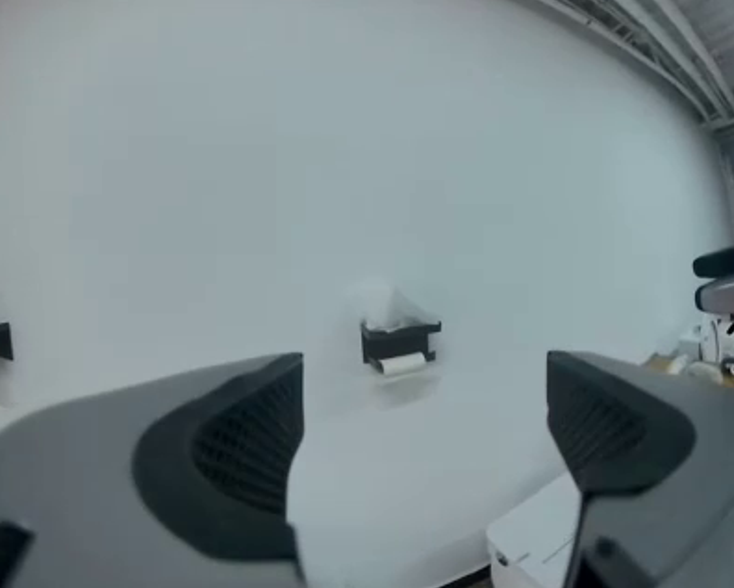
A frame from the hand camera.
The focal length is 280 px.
point (234, 63) depth value = 54.1 cm
3D distance between point (551, 82) and point (666, 158) = 117.2 cm
point (592, 203) camera distance = 81.7 cm
foreground pick, point (666, 158) vs point (453, 349) = point (453, 349)
point (610, 149) camera distance = 84.0 cm
line length point (610, 149) to point (234, 63) = 150.1 cm
point (282, 433) camera range = 8.7 cm
